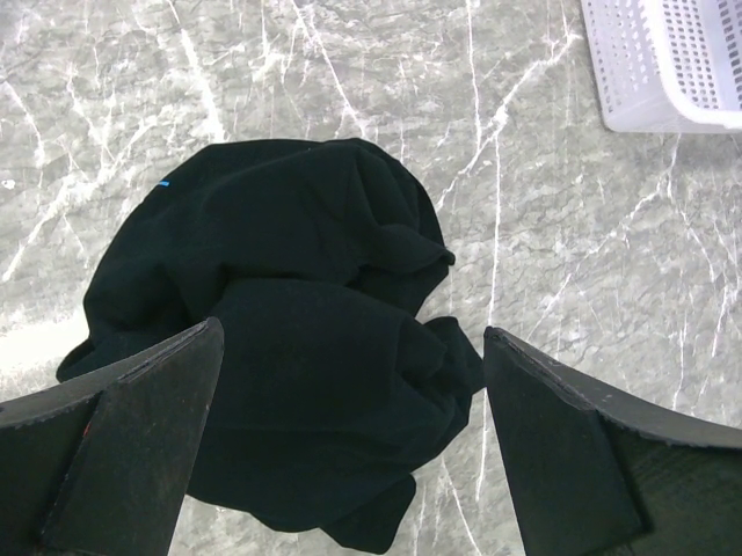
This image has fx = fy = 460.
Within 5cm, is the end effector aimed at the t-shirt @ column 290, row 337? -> No.
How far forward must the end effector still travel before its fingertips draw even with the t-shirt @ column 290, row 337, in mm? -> 48mm.
